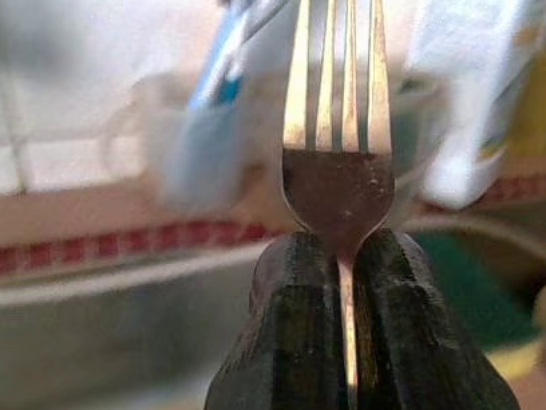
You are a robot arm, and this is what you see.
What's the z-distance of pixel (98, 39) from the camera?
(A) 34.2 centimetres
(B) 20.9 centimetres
A
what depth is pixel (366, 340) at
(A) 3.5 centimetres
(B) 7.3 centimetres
B
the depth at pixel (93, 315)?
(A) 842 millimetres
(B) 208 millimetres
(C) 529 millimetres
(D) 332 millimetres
D
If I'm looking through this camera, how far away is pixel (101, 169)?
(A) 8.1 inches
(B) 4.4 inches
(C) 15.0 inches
C
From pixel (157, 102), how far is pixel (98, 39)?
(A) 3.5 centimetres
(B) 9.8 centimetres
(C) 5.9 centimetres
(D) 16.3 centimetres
C
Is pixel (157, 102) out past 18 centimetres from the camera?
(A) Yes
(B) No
A
